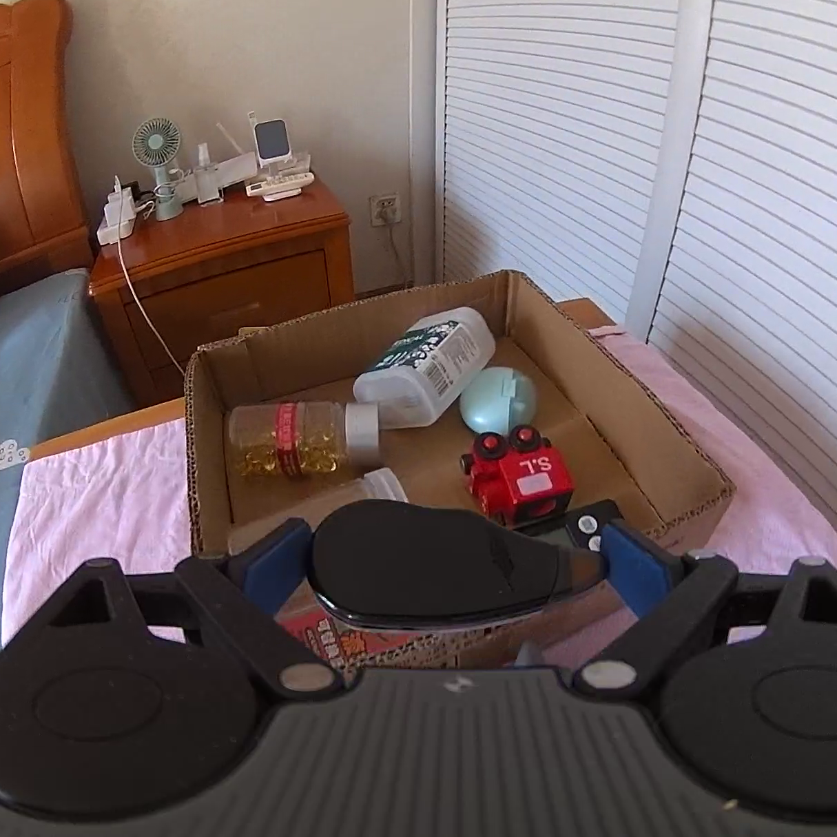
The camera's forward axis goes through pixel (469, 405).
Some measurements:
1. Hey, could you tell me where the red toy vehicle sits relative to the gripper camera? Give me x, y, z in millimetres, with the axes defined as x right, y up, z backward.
33, -41, -270
